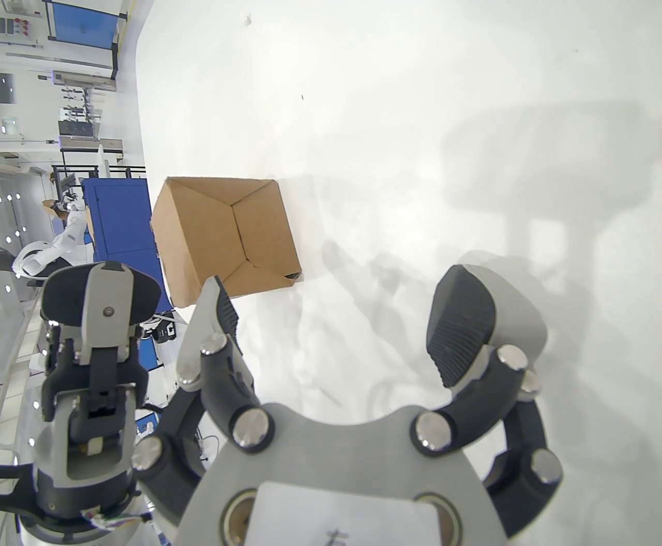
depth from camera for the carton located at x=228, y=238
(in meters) 0.174m
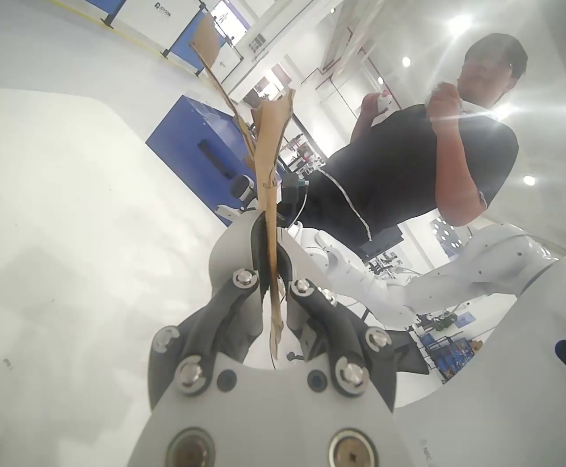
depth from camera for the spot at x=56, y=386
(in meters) 0.187m
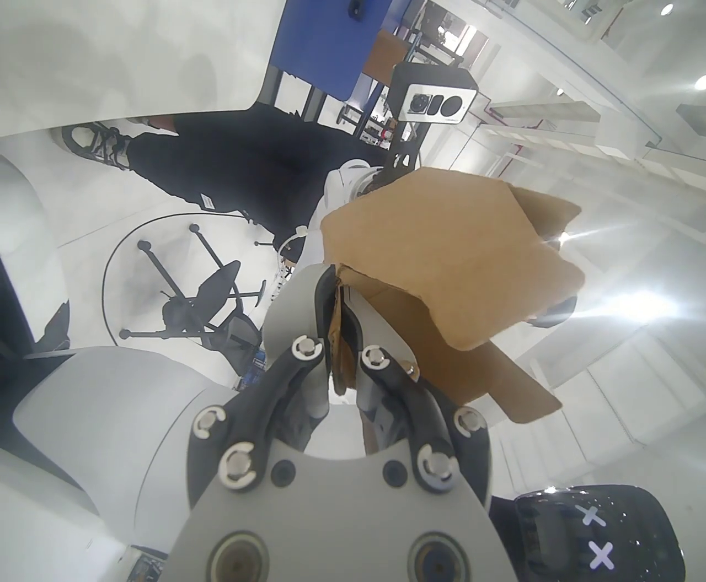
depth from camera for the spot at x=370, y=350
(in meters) 0.092m
